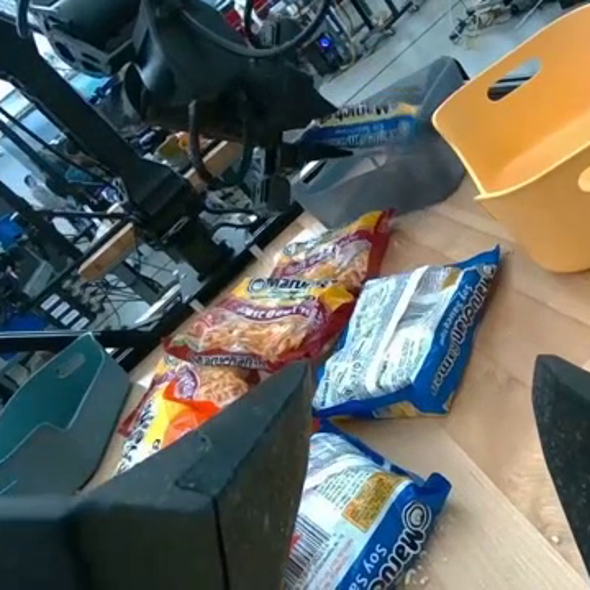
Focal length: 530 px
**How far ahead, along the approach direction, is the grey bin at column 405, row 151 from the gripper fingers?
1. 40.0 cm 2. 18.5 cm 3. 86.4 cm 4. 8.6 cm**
1.

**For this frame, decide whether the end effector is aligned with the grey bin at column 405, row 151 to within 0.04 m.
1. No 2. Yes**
2.

